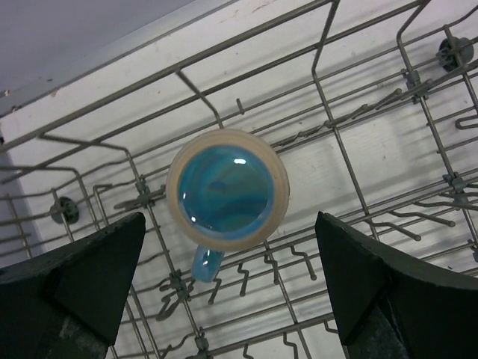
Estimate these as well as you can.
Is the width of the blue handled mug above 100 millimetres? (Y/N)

N

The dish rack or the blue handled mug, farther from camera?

The dish rack

